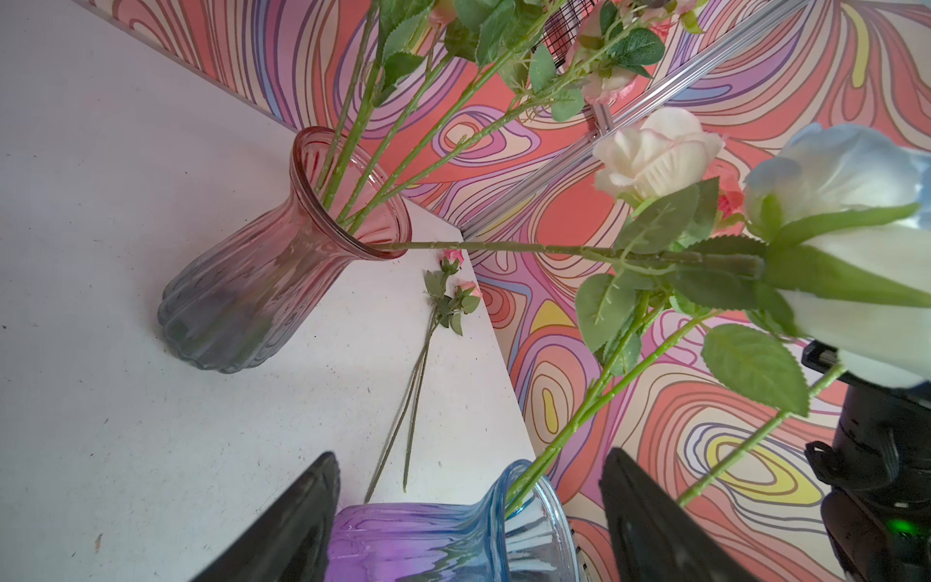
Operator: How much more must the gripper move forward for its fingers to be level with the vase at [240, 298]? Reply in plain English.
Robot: The fingertips would come level with the vase at [240, 298] after a forward move of 16.1 cm.
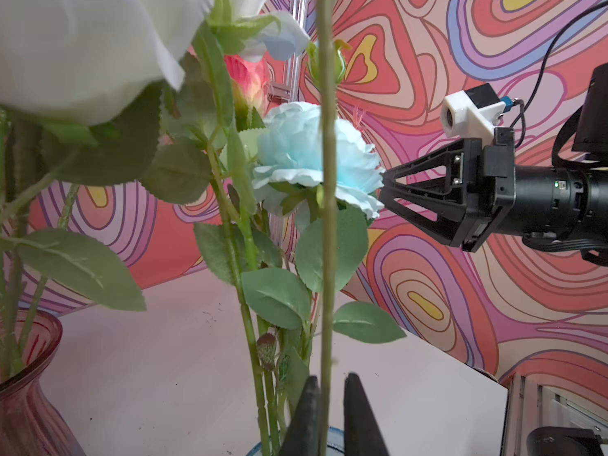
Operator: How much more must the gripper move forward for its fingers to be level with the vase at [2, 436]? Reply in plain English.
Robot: The fingertips would come level with the vase at [2, 436] after a forward move of 5.7 cm.
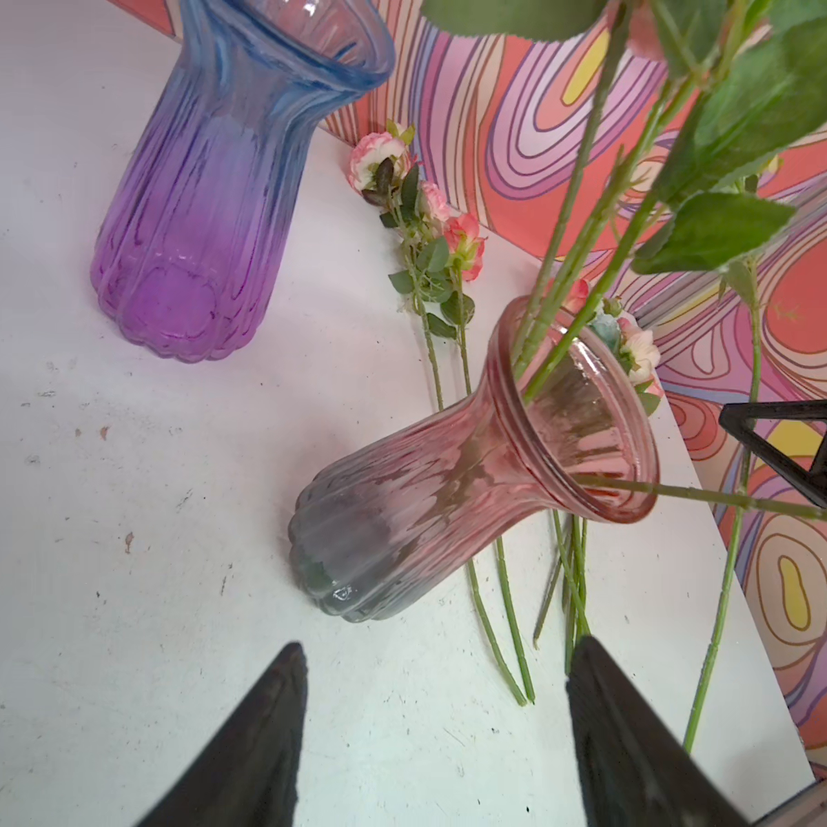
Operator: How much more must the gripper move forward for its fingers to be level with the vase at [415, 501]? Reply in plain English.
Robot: The fingertips would come level with the vase at [415, 501] after a forward move of 12.9 cm.
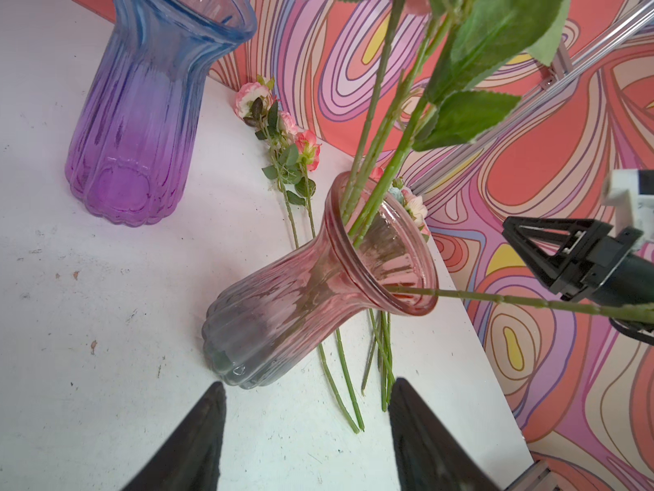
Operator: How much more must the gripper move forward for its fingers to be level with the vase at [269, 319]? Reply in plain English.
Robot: The fingertips would come level with the vase at [269, 319] after a forward move of 10.9 cm.
